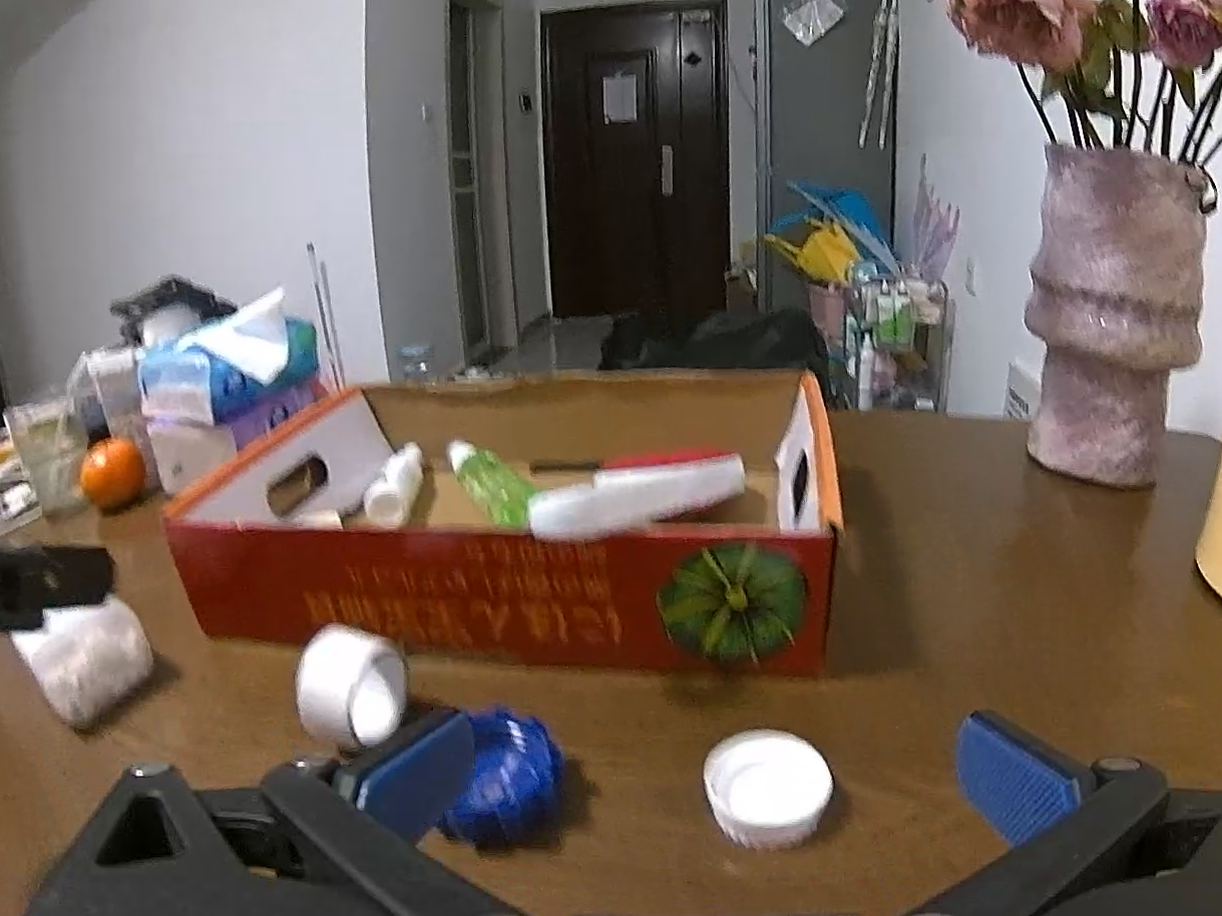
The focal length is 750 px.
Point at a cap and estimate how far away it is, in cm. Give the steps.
Pixel: (767, 789)
Edge pixels: (704, 789), (834, 789)
Apparent size = 834 − 704 = 130 px
True size ≈ 4.3 cm
Depth = focal length × true size / apparent size = 750 × 4.3 / 130 = 24.8 cm
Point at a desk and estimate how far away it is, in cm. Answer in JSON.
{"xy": [1016, 618], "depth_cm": 34.8}
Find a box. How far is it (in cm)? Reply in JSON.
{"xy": [514, 599], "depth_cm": 29.9}
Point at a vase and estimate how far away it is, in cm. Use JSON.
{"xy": [1112, 317], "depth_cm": 43.1}
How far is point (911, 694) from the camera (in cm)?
30.1
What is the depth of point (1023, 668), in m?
0.31
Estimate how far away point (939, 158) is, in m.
1.94
